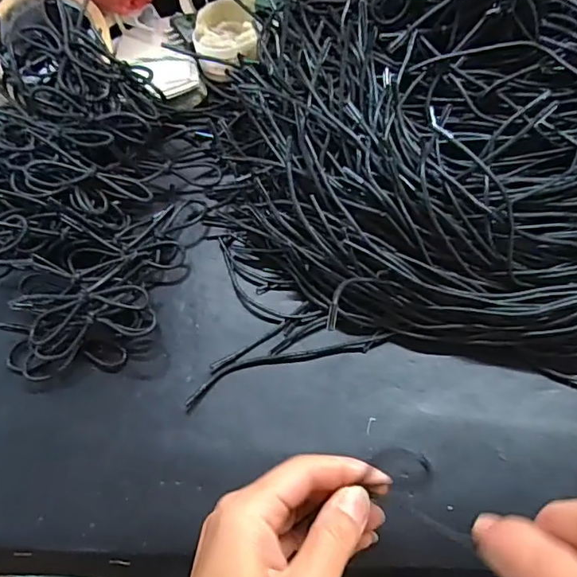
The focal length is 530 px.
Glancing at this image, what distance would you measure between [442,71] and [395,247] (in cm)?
12.0

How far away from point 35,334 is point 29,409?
4.4cm

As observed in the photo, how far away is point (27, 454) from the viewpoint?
29.2 cm

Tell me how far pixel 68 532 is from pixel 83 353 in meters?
0.099

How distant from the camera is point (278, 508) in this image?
216 mm

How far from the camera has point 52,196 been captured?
32.6 cm

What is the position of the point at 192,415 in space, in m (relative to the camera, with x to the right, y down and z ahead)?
(-0.054, 0.073, 0.295)

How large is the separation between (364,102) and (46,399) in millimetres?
260

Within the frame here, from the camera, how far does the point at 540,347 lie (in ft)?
0.960

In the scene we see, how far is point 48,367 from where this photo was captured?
12.08 inches

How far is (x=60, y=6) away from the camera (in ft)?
1.208

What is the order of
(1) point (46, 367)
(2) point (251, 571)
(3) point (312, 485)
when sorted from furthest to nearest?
(1) point (46, 367)
(3) point (312, 485)
(2) point (251, 571)

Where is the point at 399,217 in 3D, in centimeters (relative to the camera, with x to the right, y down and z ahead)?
(6.1, -3.8, 29.6)

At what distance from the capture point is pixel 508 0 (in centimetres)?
32.9

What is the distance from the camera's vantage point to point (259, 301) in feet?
1.068

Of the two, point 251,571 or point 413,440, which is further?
point 413,440

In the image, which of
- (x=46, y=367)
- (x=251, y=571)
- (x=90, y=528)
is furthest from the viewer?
(x=46, y=367)

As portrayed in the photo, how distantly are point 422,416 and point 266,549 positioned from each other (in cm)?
12.6

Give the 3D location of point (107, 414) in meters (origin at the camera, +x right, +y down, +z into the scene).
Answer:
(-0.104, 0.072, 0.297)

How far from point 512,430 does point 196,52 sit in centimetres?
32.2

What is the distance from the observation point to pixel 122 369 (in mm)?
309

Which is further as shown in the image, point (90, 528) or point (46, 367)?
point (46, 367)

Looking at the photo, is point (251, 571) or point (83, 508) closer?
point (251, 571)
